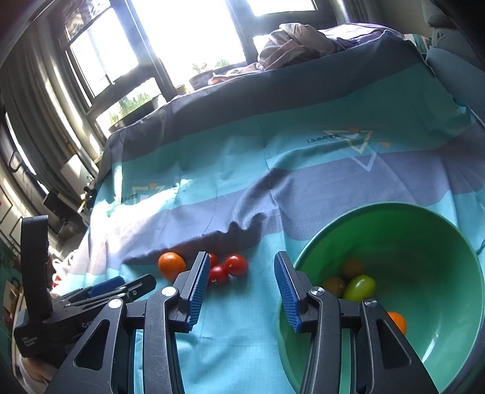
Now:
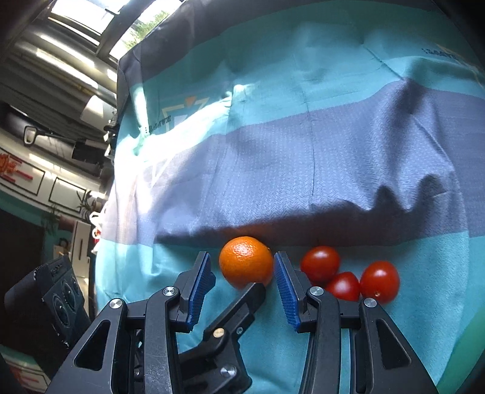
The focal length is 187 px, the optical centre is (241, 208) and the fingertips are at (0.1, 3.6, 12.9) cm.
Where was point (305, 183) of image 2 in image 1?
[203, 228]
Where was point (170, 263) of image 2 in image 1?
[130, 275]
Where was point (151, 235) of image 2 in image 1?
[118, 264]
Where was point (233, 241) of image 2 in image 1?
[167, 253]
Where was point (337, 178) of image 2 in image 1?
[218, 224]
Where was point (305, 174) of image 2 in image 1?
[204, 225]
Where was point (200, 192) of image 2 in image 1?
[153, 239]
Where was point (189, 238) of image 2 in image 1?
[144, 258]
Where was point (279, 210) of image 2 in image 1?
[189, 238]
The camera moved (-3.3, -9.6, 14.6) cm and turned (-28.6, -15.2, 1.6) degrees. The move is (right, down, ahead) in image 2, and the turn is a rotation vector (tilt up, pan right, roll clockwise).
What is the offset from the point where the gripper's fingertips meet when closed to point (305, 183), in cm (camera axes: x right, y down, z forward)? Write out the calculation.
Same point in image 1: (203, 228)
Lens distortion: small
Without the rotation = (203, 228) rotated by (28.6, 15.2, -1.6) degrees = (252, 131)
Disparity in x = 252 − 305 = -53 px
Pixels from centre = 252 − 241 = 11 px
Depth = (focal length × move right − pixels from centre × move ahead) / disparity = (187 × (-3.3) − 11 × 14.6) / (-53) = (-617.1 − 160.6) / (-53) = -777.7 / (-53) = 14.7 cm
Right of the camera ≈ 5.2 cm
Down from the camera ≈ -2.0 cm
From the fingertips = (right, down, depth) − fingertips = (5.2, -2.0, 14.7) − (0.1, 3.6, 12.9) = (5.1, -5.6, 1.8) cm
Would closing now pinch that exact spot? no
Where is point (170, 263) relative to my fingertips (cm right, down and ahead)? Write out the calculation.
Same point in image 1: (130, 275)
Lens distortion: too large to triangulate
Depth by eye ≈ 20.0 cm
Right of the camera ≈ -8.3 cm
Down from the camera ≈ 6.4 cm
From the fingertips = (right, down, depth) − fingertips = (-8.3, 6.4, 20.0) − (0.1, 3.6, 12.9) = (-8.4, 2.8, 7.1) cm
Would closing now pinch that exact spot? no
